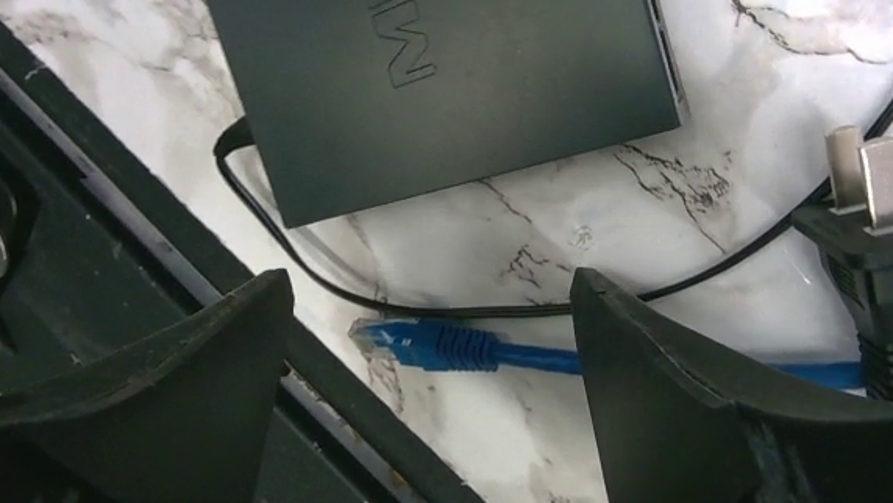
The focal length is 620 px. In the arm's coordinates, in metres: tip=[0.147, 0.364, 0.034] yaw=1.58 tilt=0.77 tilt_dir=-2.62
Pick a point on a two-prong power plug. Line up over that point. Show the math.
Two-prong power plug: pixel (871, 231)
Where the gripper would land: (462, 260)
Gap right in the image ≈ 0.088 m
Gap up in the image ≈ 0.023 m
Image right, in the arm's axes = (cos(yaw), sin(yaw)) = (cos(1.58), sin(1.58)) = (-0.009, 1.000)
Image up, in the arm's axes = (-sin(yaw), cos(yaw)) = (-1.000, -0.009)
Move = gap right × image right + gap up × image up = 0.088 × (-0.009, 1.000) + 0.023 × (-1.000, -0.009) = (-0.024, 0.088) m
Target = tip + move = (0.147, 0.364) + (-0.024, 0.088) = (0.123, 0.452) m
Distance to move = √((-0.024)² + 0.088²) = 0.091 m
Lined up to begin with (within 0.02 m)? 0.091 ≥ 0.02, so no
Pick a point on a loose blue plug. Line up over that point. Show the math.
Loose blue plug: pixel (426, 344)
Where the gripper would land: (462, 260)
Gap right in the image ≈ -0.006 m
Gap up in the image ≈ -0.021 m
Image right, in the arm's axes = (cos(yaw), sin(yaw)) = (cos(1.58), sin(1.58)) = (-0.009, 1.000)
Image up, in the arm's axes = (-sin(yaw), cos(yaw)) = (-1.000, -0.009)
Move = gap right × image right + gap up × image up = -0.006 × (-0.009, 1.000) + (-0.021) × (-1.000, -0.009) = (0.021, -0.006) m
Target = tip + move = (0.147, 0.364) + (0.021, -0.006) = (0.168, 0.358) m
Distance to move = √(0.021² + (-0.006)²) = 0.022 m
Lined up to begin with (within 0.02 m)? 0.022 ≥ 0.02, so no
